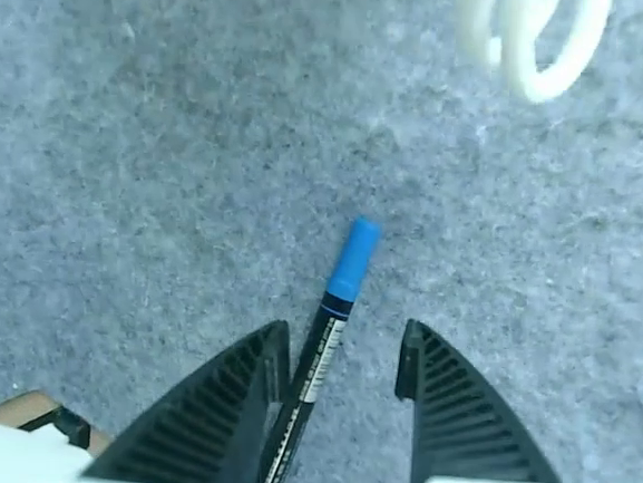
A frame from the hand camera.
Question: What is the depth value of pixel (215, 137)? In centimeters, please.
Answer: That's 17.5 cm.

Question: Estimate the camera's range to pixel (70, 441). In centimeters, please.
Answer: The camera is 16.5 cm from pixel (70, 441).

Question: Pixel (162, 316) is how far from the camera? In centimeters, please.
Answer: I'd estimate 17.9 cm.

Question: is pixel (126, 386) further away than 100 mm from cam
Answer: Yes.

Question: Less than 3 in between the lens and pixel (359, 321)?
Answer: No.

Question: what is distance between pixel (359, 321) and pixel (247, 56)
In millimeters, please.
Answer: 98 mm

